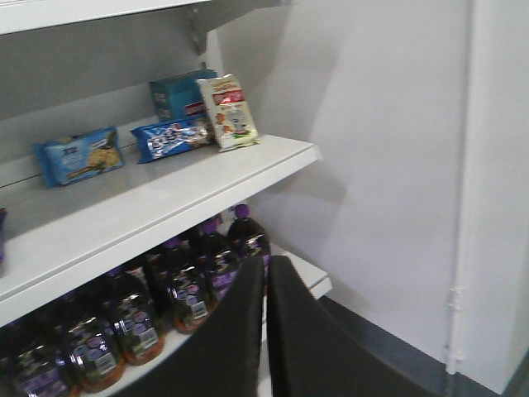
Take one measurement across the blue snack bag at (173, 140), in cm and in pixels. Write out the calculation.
Physical span ≈ 6.9 cm
Edges: (169, 122), (177, 153)
Span in the image = sqrt((177 - 169)^2 + (153 - 122)^2) = 32 px
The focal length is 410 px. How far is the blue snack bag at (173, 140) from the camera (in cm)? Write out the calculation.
Depth = focal length * physical span / span in the image = 410 * 6.9 / 32 = 88.4 cm
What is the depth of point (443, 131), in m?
0.80
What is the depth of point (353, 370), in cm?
6.5
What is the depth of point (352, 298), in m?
1.21
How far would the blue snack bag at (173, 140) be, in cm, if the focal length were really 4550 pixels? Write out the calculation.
Depth = focal length * physical span / span in the image = 4550 * 6.9 / 32 = 981.1 cm
